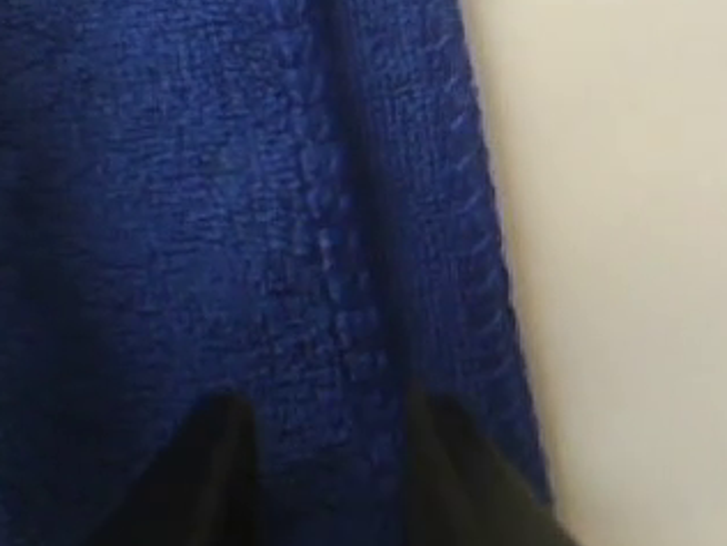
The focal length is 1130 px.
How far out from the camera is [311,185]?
0.130m

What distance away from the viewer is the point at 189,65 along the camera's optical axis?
131 millimetres

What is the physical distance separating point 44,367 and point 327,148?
0.138 ft

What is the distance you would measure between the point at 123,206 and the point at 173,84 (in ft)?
0.052

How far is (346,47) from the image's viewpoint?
0.131m

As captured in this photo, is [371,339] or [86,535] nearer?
[86,535]

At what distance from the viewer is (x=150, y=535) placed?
101mm

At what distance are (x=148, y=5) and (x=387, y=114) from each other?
31mm

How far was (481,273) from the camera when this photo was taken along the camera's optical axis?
13.3 cm

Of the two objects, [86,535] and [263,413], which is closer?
[86,535]

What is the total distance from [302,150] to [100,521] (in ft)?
0.174

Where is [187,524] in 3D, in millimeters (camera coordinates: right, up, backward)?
(-16, -22, -103)

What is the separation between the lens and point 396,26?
0.429 ft

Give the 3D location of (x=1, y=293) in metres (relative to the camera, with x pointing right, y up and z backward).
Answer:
(-0.042, -0.002, -0.131)

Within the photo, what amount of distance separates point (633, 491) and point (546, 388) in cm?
1.6

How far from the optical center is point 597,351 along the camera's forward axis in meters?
0.142

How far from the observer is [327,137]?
130 mm

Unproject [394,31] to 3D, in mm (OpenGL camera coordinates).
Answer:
(4, 28, -131)

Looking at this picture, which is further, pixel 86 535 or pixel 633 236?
pixel 633 236

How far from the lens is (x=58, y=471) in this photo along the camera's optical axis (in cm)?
13.4

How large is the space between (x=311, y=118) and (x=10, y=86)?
0.120 ft
